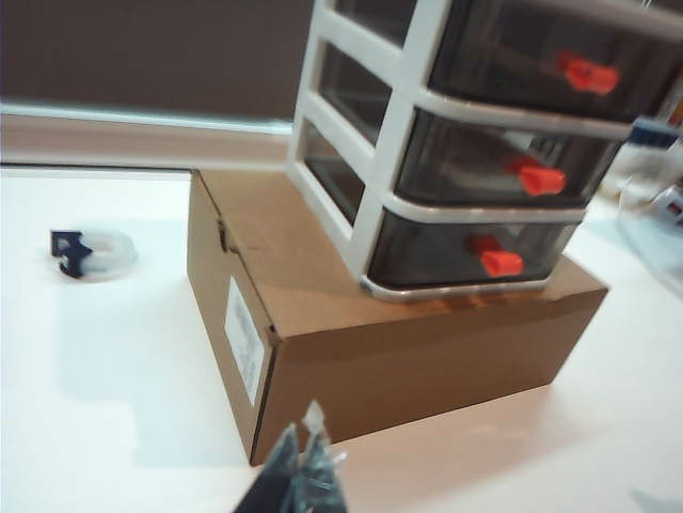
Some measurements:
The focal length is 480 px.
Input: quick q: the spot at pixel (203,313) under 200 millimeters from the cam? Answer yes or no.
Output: No.
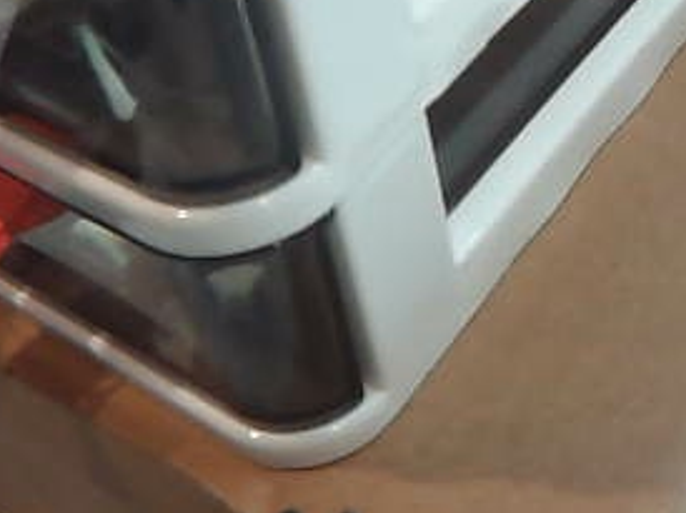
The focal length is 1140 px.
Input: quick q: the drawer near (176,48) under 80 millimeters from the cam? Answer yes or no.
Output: No.
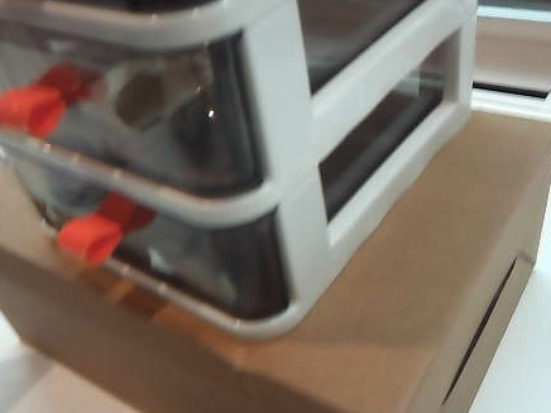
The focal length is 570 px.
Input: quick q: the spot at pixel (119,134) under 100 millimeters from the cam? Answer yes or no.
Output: No.
